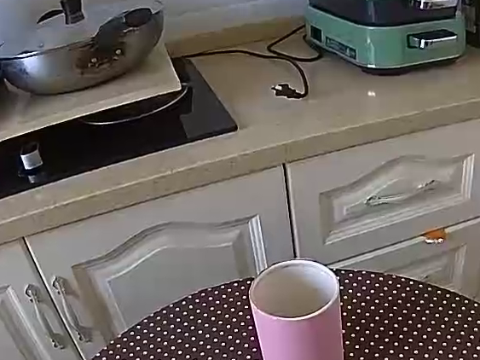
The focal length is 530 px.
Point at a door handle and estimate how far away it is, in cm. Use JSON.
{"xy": [31, 291], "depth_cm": 72.6}
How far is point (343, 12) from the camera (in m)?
0.93
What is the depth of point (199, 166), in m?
0.72
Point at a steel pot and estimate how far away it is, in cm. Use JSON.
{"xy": [83, 48], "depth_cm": 70.6}
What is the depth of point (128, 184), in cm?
69.2
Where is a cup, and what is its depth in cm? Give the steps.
Pixel: (306, 287)
Edges: (257, 337), (341, 319)
Size in the image = sqrt((341 - 257)**2 + (337 - 319)**2) = 86 px
Actual size ~ 7.7 cm
Depth = focal length * actual size / size in the image = 530 * 7.7 / 86 = 47.5 cm
